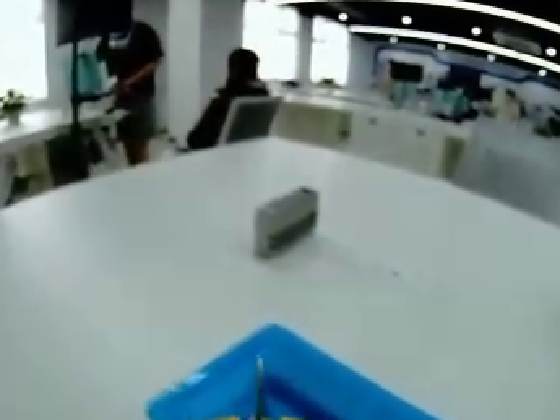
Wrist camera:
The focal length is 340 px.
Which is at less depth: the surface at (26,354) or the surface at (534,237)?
The surface at (26,354).
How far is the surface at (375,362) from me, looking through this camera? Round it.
29 cm.
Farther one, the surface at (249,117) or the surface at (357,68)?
The surface at (357,68).
